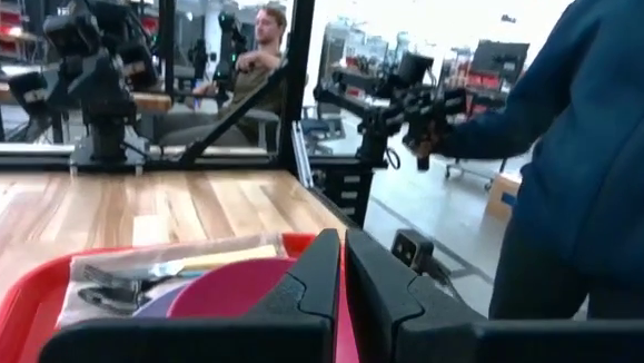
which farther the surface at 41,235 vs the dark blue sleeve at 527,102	dark blue sleeve at 527,102
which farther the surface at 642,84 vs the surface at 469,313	surface at 642,84
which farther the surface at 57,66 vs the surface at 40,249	surface at 57,66
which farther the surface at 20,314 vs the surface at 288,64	surface at 288,64
